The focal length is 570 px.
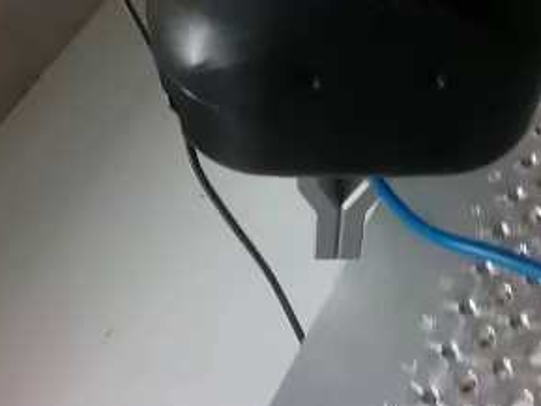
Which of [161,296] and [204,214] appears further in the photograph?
[204,214]

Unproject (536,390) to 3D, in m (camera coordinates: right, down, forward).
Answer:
(0.094, 0.066, 0.196)

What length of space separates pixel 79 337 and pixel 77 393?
0.473 ft

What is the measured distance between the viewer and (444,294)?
234 millimetres

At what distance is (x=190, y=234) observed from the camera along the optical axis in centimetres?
135.3

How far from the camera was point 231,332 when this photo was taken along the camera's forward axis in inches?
44.12

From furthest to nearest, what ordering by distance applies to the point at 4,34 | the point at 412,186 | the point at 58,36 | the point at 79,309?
the point at 58,36, the point at 4,34, the point at 79,309, the point at 412,186

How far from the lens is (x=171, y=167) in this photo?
155.3cm

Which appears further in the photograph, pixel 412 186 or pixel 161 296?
pixel 161 296

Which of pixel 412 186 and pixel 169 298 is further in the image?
pixel 169 298

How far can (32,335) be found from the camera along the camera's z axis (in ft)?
4.56

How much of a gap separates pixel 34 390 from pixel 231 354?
499 millimetres

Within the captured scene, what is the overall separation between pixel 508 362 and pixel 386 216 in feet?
0.30

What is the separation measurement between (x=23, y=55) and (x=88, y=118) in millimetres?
578

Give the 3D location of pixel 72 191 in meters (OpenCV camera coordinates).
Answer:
(-0.583, -0.032, 1.706)

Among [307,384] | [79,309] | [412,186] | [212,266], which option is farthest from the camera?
[79,309]

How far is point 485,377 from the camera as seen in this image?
0.21 meters

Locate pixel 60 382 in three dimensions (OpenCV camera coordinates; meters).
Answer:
(-0.458, 0.393, 1.252)

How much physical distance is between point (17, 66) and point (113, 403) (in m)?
1.60

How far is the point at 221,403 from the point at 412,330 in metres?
0.88

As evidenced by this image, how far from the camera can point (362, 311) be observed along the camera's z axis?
0.25 meters

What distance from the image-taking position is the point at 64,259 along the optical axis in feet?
4.99

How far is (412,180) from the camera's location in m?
0.28
